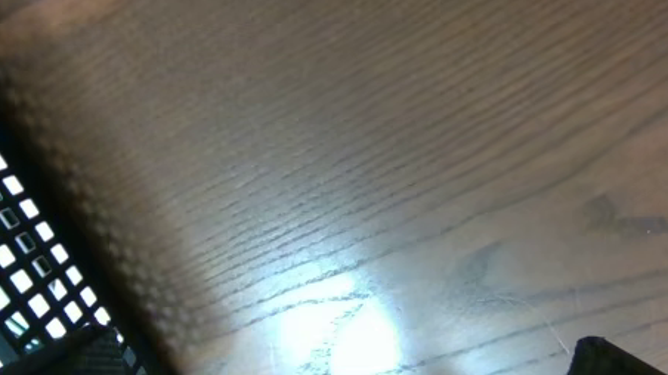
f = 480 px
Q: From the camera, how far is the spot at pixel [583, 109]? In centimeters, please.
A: 22.4 cm.
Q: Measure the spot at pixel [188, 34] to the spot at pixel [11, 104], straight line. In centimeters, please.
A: 9.3 cm.
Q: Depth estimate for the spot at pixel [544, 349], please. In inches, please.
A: 10.2 in.
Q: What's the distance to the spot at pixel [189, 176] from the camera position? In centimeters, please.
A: 23.8 cm.
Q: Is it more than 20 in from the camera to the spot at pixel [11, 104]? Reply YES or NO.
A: NO.
